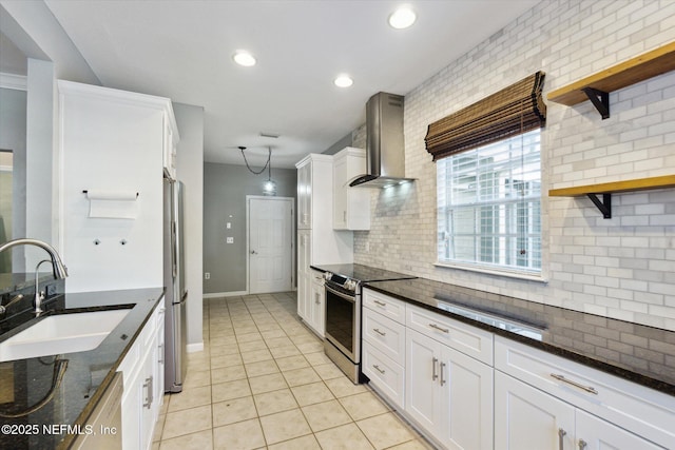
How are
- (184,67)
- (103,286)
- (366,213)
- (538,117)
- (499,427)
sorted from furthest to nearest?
(366,213)
(184,67)
(103,286)
(538,117)
(499,427)

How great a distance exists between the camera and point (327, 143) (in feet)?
16.4

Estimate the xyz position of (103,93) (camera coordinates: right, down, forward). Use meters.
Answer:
(-1.65, -0.93, 2.12)

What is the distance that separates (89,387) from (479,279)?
2214 millimetres

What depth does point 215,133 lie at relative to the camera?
172 inches

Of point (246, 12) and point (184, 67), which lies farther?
point (184, 67)

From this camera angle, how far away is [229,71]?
2643 mm

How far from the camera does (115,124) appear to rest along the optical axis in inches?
85.7

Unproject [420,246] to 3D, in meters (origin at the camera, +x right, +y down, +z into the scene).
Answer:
(0.78, 0.20, 2.84)

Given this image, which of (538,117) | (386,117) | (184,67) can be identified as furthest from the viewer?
(386,117)

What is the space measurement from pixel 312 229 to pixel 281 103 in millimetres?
1581

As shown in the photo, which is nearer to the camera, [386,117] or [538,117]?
[538,117]

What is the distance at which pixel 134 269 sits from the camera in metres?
2.24

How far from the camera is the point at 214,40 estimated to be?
7.25 ft

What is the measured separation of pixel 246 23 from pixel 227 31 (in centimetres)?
17

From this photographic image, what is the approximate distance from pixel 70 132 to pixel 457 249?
2.98 m

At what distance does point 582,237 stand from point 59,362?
236 cm

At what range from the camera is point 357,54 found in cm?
238

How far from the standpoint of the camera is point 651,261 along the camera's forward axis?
1.34 meters

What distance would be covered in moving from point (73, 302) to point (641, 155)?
10.3 ft

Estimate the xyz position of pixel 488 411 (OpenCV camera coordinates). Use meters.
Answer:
(0.73, 0.90, 1.45)

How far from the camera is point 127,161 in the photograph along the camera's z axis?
7.24 feet

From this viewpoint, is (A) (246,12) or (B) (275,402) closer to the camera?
(A) (246,12)
